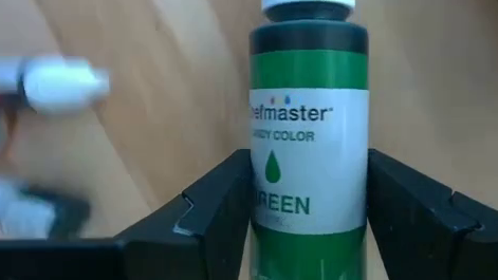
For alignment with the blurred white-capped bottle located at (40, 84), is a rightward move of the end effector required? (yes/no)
no
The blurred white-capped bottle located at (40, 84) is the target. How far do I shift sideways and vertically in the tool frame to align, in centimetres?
9.1 centimetres to the left and 2.4 centimetres up
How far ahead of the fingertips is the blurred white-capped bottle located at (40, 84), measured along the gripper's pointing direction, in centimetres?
about 1.3 centimetres
